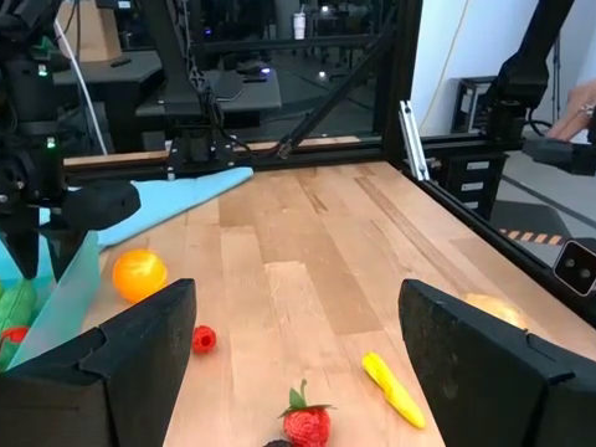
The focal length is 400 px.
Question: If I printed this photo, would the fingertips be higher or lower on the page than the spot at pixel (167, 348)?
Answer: higher

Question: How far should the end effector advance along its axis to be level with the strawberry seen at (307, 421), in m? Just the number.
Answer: 0.109

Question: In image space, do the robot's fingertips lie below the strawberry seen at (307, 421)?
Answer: no

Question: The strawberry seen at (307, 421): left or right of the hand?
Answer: right

